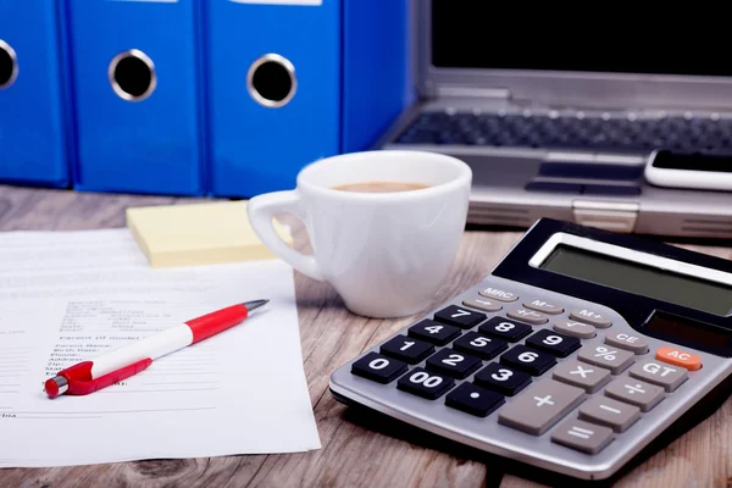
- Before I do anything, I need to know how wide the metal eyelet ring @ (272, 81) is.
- 3.0 cm
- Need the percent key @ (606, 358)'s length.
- 2.2 cm
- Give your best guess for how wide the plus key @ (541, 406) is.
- 1.8 cm
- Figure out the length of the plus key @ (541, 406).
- 3.5 cm
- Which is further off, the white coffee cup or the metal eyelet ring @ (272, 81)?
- The metal eyelet ring
